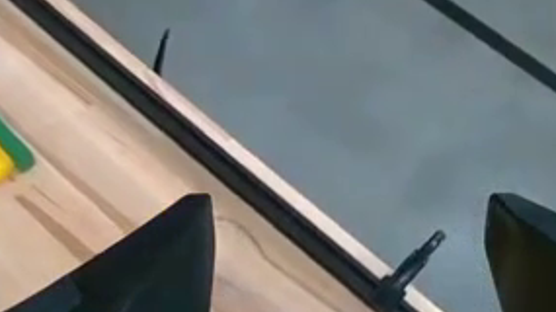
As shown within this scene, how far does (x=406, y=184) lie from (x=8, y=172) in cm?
125.1

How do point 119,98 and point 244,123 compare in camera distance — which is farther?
point 244,123

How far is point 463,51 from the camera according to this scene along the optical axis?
1964 millimetres

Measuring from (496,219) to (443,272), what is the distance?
1541mm

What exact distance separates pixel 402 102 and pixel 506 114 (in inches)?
12.62

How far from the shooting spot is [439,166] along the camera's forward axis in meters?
1.73

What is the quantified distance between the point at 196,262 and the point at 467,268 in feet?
5.23

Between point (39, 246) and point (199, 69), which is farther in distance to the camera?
point (199, 69)

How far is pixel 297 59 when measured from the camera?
1.84 metres

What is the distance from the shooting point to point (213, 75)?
1.77 meters

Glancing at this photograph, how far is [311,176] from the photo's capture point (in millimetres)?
1652

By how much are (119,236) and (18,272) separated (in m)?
0.09

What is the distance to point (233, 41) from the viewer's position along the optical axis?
184.0 centimetres

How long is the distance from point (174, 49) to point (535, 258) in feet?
5.78

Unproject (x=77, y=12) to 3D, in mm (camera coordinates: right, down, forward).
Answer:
(-214, -153, 676)

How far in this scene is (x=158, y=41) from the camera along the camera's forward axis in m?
1.80

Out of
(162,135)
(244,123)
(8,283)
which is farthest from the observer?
(244,123)

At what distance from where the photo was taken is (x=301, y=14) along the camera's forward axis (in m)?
1.93

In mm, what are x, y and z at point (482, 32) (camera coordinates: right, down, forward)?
(669, -404, 2028)

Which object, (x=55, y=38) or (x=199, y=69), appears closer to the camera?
(x=55, y=38)

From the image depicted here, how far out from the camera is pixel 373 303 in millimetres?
567

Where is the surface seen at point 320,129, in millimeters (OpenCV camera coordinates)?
(119, -74, 1733)

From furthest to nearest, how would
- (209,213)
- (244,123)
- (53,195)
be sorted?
(244,123), (53,195), (209,213)
